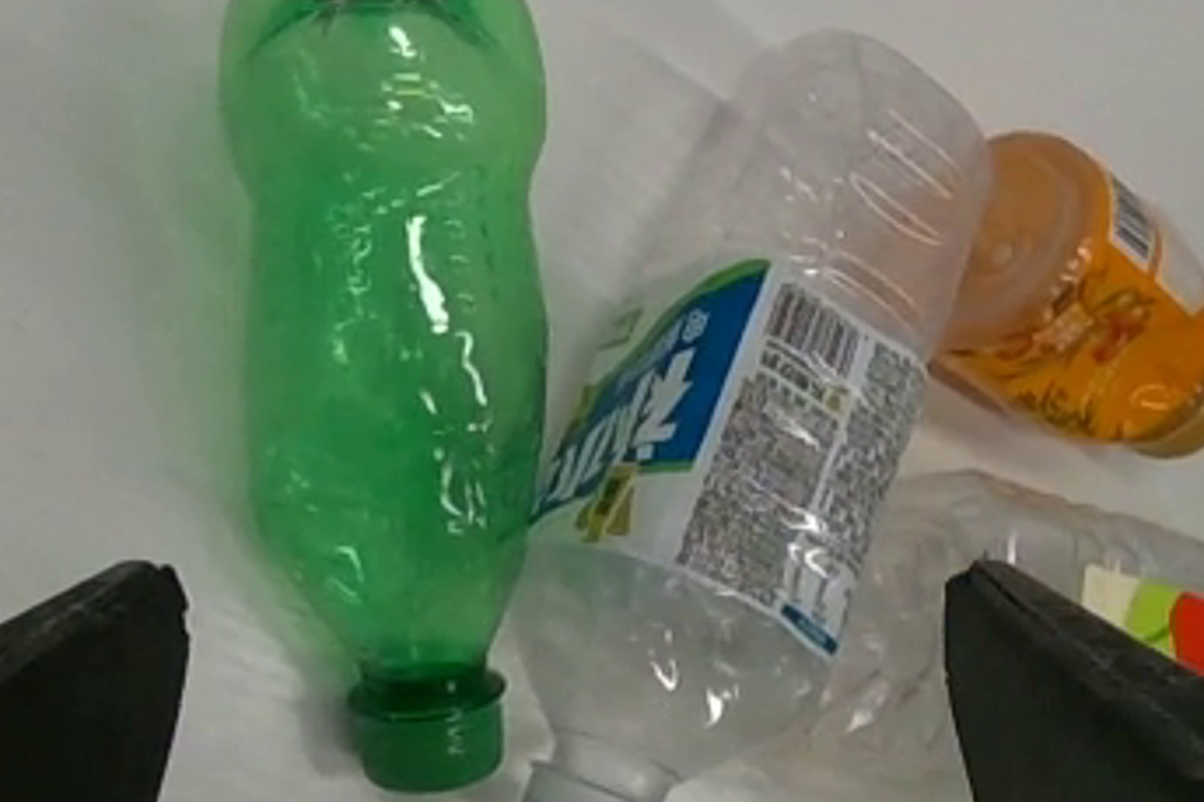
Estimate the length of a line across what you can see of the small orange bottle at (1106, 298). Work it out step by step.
Actual size: about 6.8 cm
Edges: (1070, 437), (1134, 193)
Size in the image = sqrt((1134 - 1070)^2 + (437 - 193)^2) = 252 px
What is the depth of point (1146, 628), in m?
0.308
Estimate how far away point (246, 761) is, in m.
0.277
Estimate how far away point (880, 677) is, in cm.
31.2
